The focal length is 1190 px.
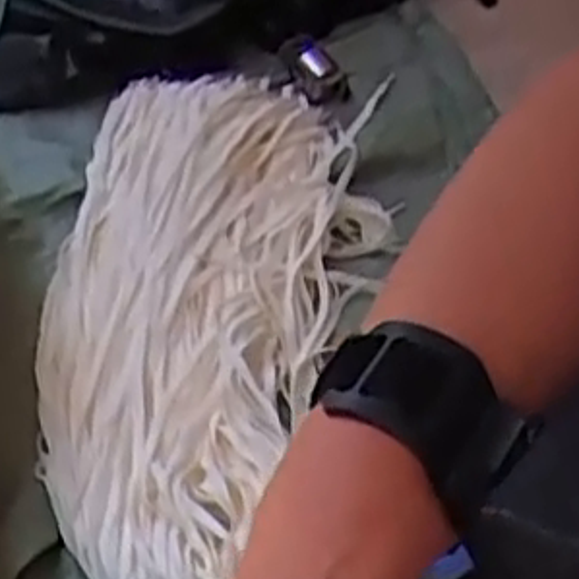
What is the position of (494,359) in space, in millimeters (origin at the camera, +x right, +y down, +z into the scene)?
(62, 21, 364)

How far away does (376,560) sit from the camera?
0.30 metres

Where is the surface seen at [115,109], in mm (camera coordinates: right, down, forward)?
(-162, -166, 1118)

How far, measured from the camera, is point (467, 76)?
117.8 centimetres

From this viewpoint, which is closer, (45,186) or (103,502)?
(103,502)

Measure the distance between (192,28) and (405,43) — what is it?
0.21 meters

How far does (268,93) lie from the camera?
112.1 centimetres

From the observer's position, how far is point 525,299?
36.2 cm

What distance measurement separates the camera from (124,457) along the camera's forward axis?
0.84 meters

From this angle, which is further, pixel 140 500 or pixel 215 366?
pixel 215 366

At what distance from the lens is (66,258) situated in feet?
3.33

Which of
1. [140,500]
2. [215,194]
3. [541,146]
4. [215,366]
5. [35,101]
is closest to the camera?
[541,146]

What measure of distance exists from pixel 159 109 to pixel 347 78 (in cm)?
19.2

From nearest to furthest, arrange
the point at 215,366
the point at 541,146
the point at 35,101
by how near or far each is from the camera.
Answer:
1. the point at 541,146
2. the point at 215,366
3. the point at 35,101

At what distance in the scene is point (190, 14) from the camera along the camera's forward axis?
1154mm

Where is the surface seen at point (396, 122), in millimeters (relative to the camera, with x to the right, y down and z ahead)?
(98, -152, 1123)

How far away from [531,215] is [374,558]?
121 mm

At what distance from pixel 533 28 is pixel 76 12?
0.47 meters

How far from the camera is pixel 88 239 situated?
3.328 feet

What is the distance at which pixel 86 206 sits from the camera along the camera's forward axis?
3.432 ft

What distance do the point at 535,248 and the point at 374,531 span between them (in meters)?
0.11

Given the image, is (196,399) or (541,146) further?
(196,399)

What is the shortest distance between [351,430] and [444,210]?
0.09 metres
